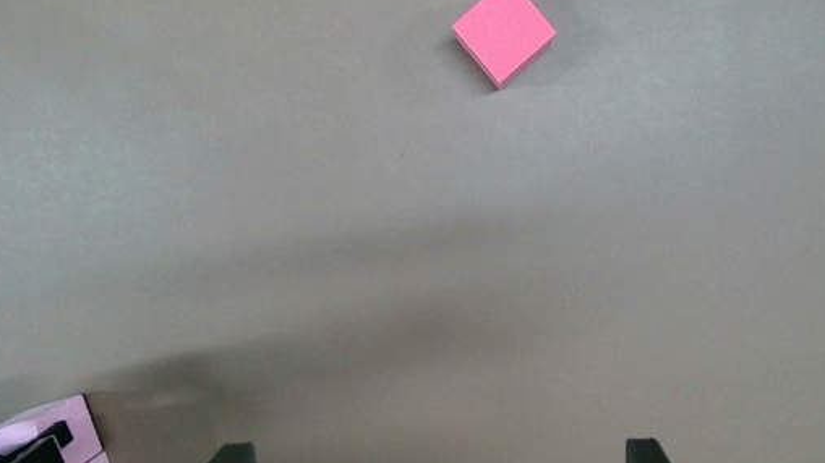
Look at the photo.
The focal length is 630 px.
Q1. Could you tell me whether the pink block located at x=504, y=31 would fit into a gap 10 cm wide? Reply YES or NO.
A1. YES

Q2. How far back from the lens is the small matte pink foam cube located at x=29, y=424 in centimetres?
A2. roughly 52.6 cm

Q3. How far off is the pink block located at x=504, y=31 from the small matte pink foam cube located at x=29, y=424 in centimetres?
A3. roughly 51.5 cm

